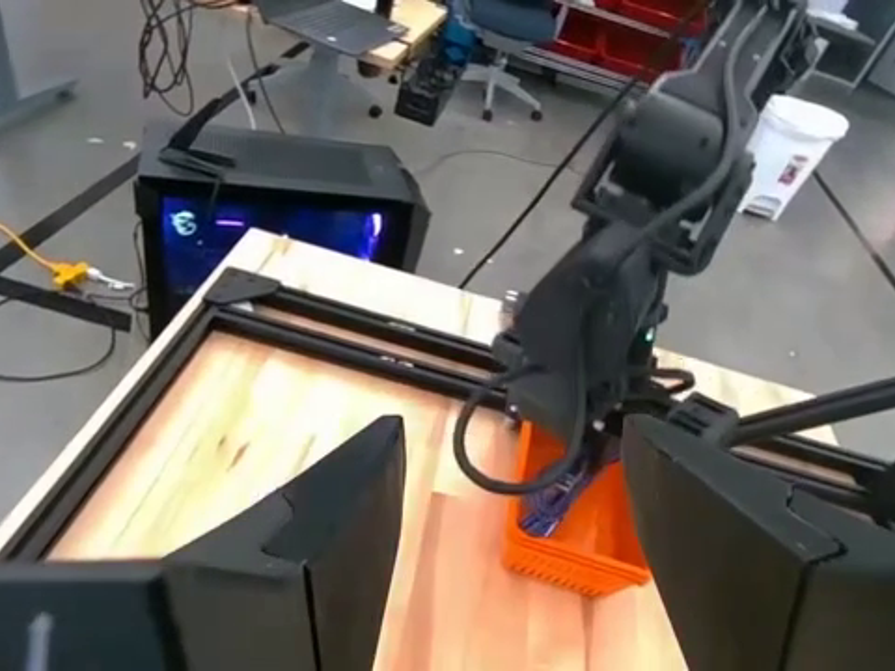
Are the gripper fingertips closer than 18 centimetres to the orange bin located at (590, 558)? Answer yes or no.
No.
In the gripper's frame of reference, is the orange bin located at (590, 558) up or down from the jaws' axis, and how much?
Down by 24.4 centimetres.
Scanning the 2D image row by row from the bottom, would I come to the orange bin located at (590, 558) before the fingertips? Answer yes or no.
Yes.
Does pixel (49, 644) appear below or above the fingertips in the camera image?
Below.
